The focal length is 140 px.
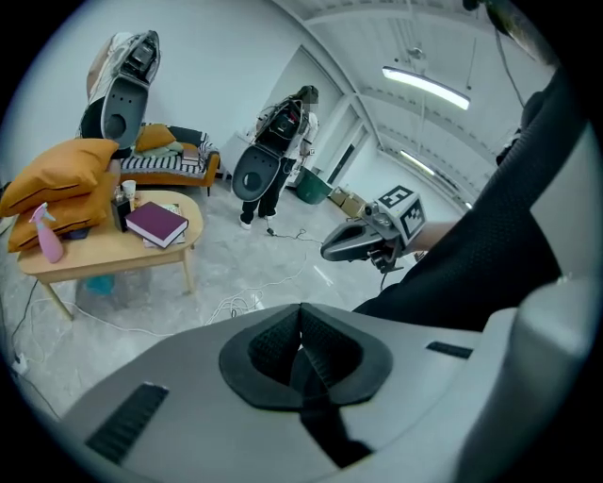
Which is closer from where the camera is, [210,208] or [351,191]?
[210,208]

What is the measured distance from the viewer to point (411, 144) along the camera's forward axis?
2870 mm

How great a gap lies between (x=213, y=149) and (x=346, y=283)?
219.0cm

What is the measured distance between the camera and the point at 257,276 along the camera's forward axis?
1.127 metres

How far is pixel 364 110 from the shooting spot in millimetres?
2746

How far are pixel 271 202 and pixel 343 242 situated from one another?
157.4 cm

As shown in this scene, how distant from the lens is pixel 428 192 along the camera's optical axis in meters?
3.515

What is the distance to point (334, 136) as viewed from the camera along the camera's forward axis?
123.37 inches

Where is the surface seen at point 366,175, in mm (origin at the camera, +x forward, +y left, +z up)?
(4611, -2451, 2220)

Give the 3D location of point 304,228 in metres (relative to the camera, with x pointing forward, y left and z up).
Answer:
(2.196, -0.090, 0.135)

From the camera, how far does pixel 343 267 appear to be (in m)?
1.888

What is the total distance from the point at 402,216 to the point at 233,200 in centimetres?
197.9

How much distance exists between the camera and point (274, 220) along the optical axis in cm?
194.6

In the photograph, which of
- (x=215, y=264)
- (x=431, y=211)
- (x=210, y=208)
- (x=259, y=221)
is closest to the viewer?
(x=215, y=264)

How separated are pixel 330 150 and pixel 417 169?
9.871 feet

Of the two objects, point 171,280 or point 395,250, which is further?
point 171,280

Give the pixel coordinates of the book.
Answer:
[156,224]

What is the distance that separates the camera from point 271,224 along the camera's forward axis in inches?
72.50
